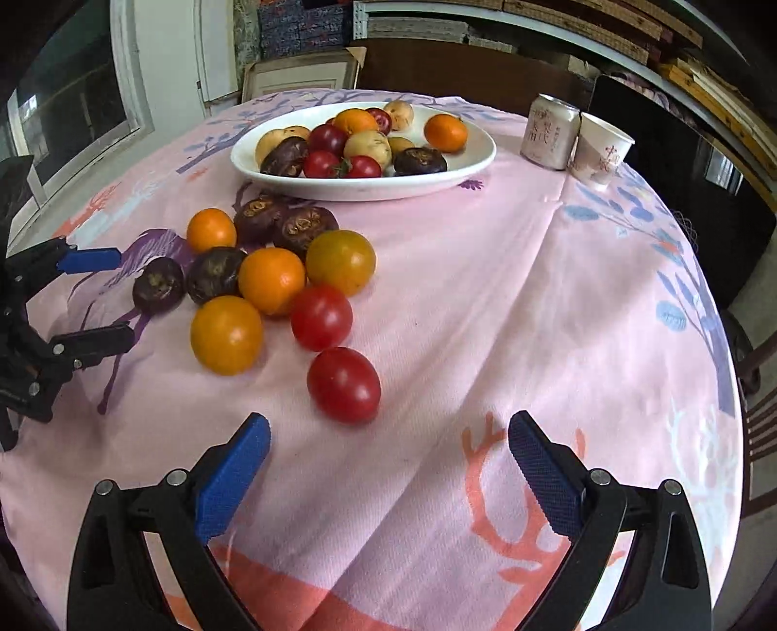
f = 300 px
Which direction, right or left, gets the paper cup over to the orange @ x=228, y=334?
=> left
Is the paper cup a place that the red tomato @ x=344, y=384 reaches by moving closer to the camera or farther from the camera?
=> farther
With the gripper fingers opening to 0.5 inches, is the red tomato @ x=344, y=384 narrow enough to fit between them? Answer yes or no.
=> No
